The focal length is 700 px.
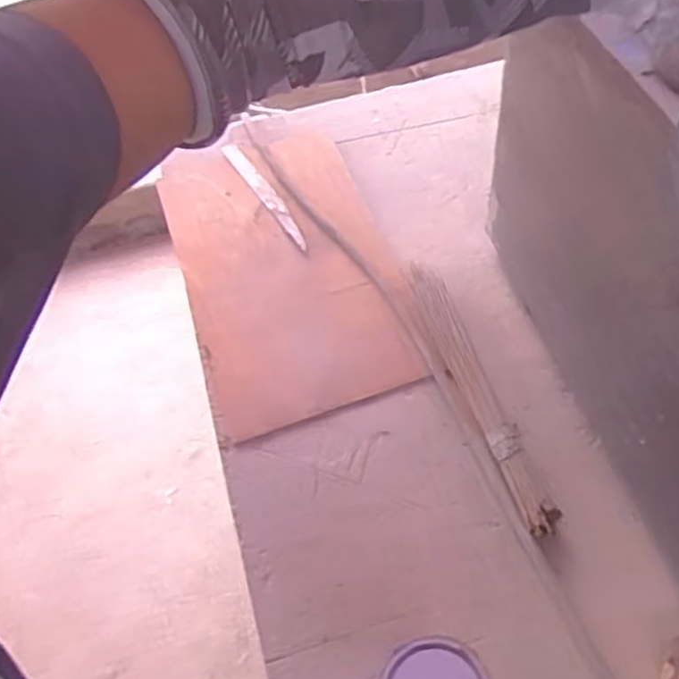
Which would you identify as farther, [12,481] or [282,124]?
[12,481]

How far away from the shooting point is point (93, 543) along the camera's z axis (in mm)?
1702

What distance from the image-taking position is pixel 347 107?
130.9cm

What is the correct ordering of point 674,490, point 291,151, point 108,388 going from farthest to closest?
point 108,388
point 291,151
point 674,490

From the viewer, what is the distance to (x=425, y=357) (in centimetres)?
94.2

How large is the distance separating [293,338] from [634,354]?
1.520 ft

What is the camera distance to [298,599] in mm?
773

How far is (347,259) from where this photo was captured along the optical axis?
3.402 feet

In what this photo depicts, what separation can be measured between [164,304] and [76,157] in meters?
1.887

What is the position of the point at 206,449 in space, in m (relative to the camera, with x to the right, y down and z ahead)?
(-0.332, 0.278, 1.808)

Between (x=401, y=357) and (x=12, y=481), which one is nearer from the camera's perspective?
(x=401, y=357)

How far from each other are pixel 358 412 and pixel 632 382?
343 millimetres

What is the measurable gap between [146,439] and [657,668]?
1440 millimetres

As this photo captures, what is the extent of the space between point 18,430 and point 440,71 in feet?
4.574

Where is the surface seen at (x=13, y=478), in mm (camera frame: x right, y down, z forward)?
(-813, 348, 1835)

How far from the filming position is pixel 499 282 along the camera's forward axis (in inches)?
39.77

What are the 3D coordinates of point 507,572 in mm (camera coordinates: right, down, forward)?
(185, 255, 759)

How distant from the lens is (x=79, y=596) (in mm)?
1611

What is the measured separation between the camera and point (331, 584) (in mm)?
777

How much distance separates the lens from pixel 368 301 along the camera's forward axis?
0.999 m

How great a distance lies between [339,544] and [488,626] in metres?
0.185

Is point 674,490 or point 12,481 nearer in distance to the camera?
point 674,490

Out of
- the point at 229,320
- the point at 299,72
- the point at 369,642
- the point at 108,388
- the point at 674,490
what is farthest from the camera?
the point at 108,388
